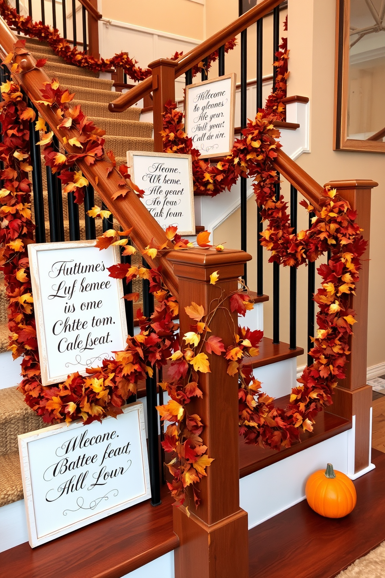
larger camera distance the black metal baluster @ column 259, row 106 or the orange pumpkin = The black metal baluster
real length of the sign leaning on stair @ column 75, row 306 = 0.3 metres
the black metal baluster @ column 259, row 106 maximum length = 1.1 metres
